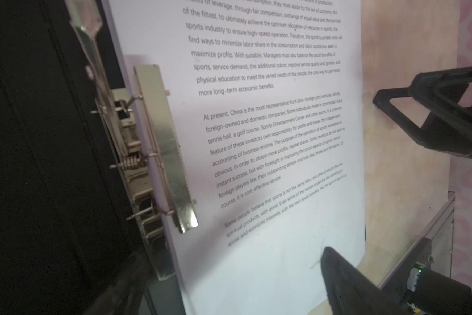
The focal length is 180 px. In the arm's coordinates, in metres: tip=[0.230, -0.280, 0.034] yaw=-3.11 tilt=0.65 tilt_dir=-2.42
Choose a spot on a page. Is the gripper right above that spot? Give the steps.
Page: pixel (258, 59)
Spot straight below the gripper: (213, 238)
Gap right in the image ≈ 0.031 m
Gap up in the image ≈ 0.109 m
Image right, in the arm's axes = (cos(yaw), sin(yaw)) = (cos(-3.11), sin(-3.11)) = (-1.000, -0.032)
Image up, in the arm's axes = (-sin(yaw), cos(yaw)) = (0.032, -1.000)
Move = gap right × image right + gap up × image up = 0.031 × (-1.000, -0.032) + 0.109 × (0.032, -1.000) = (-0.028, -0.110) m
Goal = tip + move = (0.230, -0.280) + (-0.028, -0.110) = (0.202, -0.390) m
Distance to move = √((-0.028)² + (-0.110)²) = 0.114 m
Lined up (within 0.02 m)? 0.114 ≥ 0.02, so no
